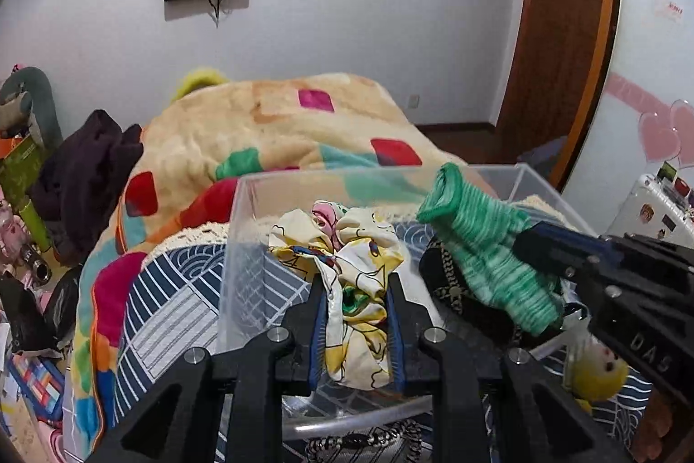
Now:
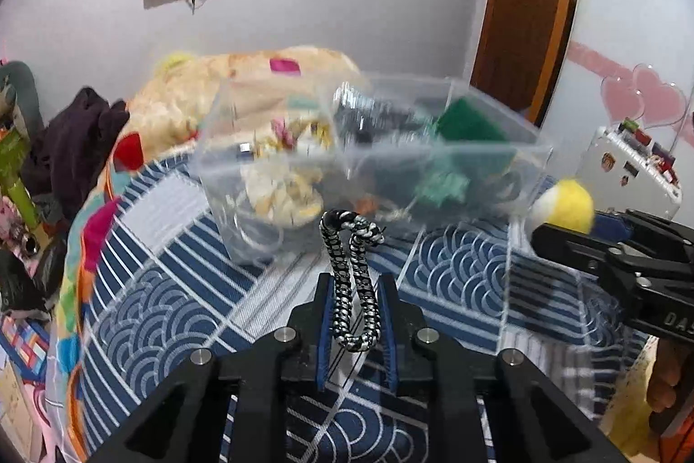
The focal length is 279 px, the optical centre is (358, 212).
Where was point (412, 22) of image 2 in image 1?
[445, 43]
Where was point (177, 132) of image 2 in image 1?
[195, 176]
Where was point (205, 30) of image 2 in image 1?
[230, 45]
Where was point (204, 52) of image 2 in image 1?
[229, 69]
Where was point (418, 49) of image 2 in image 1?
[450, 71]
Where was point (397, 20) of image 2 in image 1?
[429, 40]
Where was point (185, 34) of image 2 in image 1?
[208, 49]
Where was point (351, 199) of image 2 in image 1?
hidden
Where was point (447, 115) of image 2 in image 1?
hidden
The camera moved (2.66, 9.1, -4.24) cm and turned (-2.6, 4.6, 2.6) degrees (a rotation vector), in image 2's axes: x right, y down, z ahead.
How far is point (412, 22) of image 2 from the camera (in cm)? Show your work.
In image 1: (445, 43)
Lens distortion: too large to triangulate
Depth ≈ 152.3 cm
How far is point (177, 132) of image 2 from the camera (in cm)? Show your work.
In image 1: (195, 176)
Lens distortion: too large to triangulate
Depth ≈ 46.3 cm
